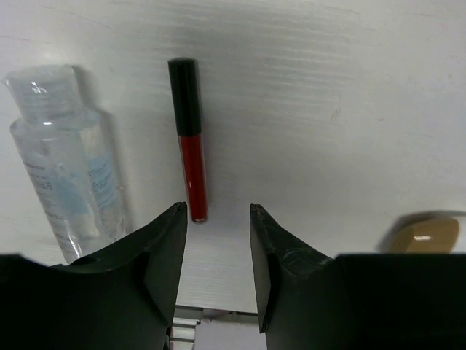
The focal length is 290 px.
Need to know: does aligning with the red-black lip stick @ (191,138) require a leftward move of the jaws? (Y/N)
Y.
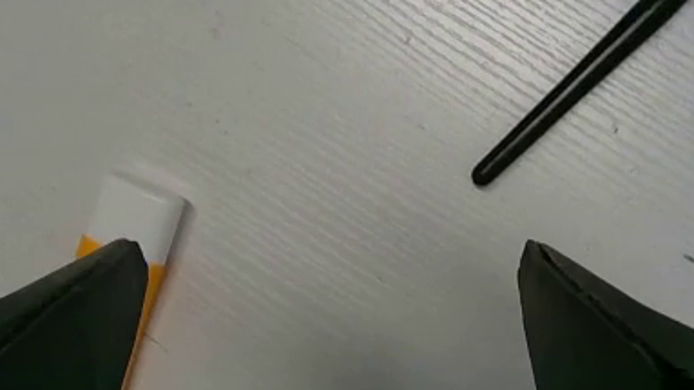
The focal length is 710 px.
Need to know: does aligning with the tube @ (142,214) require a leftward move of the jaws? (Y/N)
Y.
